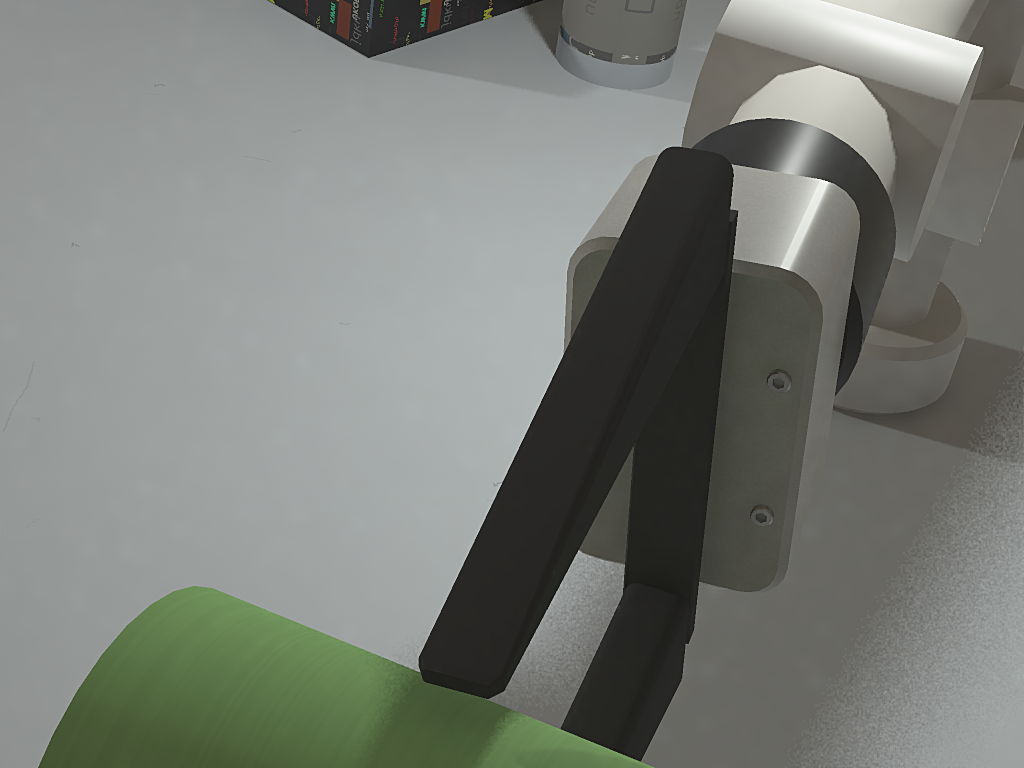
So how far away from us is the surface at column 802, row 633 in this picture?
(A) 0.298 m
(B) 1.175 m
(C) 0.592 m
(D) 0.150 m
C
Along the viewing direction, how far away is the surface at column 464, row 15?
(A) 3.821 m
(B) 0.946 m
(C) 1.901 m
B
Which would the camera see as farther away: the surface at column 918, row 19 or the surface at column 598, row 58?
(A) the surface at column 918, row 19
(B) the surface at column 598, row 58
B
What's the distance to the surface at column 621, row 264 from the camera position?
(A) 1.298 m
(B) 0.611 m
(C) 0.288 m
C
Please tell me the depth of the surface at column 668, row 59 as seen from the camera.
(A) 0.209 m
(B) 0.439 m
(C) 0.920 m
C
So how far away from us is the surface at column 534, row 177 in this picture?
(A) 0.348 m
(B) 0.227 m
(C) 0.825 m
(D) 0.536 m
C
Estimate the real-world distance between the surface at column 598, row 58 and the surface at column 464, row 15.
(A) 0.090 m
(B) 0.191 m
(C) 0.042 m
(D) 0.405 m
A
